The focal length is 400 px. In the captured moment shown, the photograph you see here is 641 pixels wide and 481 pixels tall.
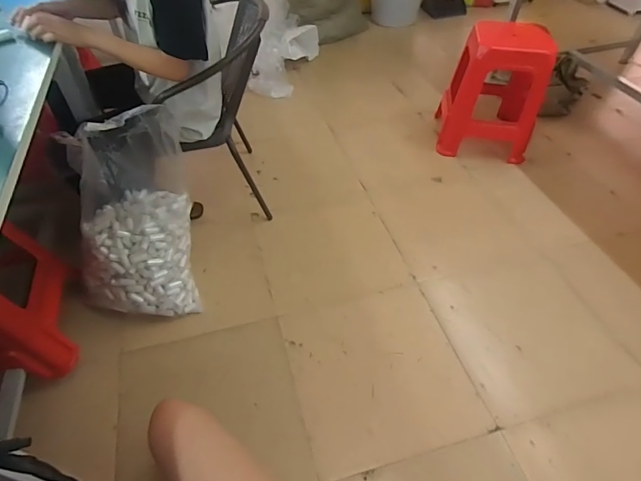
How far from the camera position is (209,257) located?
1464mm

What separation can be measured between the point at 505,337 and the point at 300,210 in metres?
0.87

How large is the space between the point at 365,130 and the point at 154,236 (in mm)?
1307

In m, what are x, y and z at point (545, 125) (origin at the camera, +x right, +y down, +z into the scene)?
(1.171, -0.599, 2.160)

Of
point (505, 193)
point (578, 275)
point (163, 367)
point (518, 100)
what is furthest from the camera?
point (518, 100)

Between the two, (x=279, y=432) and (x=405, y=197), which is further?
(x=405, y=197)

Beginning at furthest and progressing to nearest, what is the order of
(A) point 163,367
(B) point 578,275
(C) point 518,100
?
(C) point 518,100 → (B) point 578,275 → (A) point 163,367

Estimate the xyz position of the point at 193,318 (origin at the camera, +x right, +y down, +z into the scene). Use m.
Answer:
(-0.413, 0.251, 1.264)

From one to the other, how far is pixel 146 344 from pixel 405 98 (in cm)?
188.4

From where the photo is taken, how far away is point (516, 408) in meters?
1.15

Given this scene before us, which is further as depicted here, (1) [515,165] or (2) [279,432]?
(1) [515,165]

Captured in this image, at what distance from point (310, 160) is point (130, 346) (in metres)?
1.15

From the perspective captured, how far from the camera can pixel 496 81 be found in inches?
84.94

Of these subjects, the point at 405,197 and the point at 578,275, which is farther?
the point at 405,197

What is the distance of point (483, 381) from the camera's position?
119.7 cm

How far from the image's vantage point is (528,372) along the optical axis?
120.0 cm

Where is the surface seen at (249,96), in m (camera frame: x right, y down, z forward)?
(-0.424, -0.855, 2.332)

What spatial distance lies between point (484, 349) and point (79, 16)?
1515 millimetres

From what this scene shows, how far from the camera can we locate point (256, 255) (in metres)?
1.49

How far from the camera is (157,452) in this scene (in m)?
0.55

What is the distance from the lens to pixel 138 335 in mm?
1170

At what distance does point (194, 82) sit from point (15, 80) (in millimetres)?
429

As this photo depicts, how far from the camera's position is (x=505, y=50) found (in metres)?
1.56
